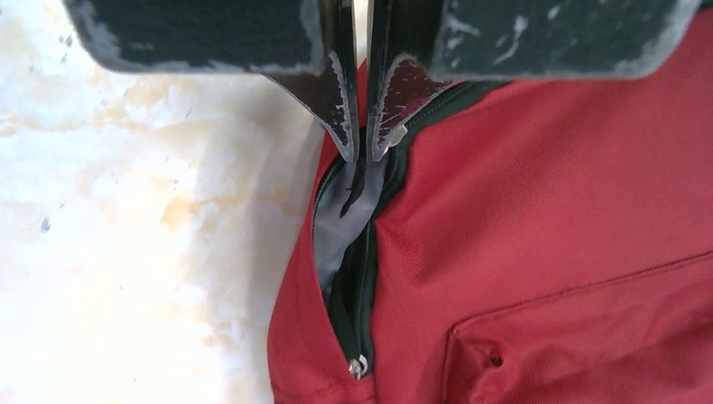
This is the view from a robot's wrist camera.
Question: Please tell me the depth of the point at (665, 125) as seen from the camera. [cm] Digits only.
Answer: 22.8

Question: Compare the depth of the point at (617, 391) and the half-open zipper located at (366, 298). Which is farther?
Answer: point at (617, 391)

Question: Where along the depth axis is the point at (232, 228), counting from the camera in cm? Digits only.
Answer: 21.0

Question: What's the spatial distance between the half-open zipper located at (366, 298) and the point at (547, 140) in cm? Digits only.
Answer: 12.7

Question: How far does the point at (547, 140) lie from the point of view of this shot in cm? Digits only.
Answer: 21.0

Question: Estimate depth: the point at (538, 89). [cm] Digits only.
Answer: 20.9

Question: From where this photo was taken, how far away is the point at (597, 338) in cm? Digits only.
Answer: 23.7

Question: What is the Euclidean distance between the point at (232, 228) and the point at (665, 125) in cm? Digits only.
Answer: 25.3

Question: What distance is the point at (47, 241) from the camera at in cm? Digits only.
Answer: 17.9

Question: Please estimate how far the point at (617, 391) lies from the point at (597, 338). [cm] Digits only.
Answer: 3.0

